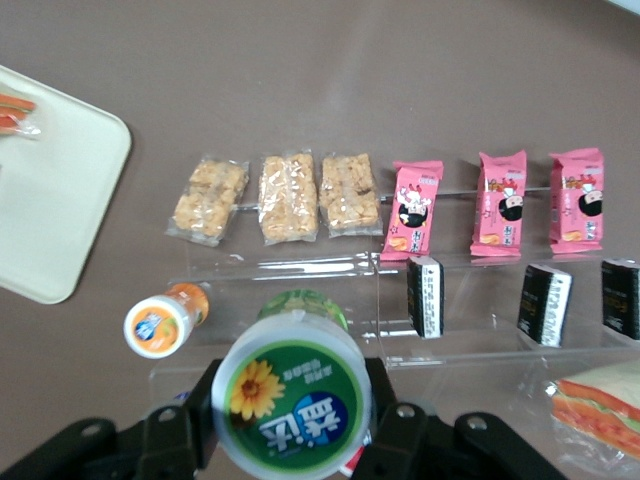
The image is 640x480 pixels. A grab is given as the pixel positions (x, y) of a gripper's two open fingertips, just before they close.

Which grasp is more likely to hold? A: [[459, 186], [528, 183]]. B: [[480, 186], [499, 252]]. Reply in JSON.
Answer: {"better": "A", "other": "too_narrow"}

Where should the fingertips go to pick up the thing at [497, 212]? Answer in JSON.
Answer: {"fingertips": [[456, 205], [526, 208]]}

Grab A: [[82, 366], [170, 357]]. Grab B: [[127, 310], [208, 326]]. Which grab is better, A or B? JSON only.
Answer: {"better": "B", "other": "finger_hits_object"}

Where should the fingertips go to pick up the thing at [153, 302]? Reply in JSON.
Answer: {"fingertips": [[144, 288], [189, 352]]}

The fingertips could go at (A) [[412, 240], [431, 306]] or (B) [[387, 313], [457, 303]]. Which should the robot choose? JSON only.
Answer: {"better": "B", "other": "finger_hits_object"}

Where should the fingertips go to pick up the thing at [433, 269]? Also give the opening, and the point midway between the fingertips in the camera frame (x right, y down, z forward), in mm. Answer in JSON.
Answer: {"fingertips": [[399, 294], [446, 293]], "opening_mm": 50, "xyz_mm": [103, 56, 403]}

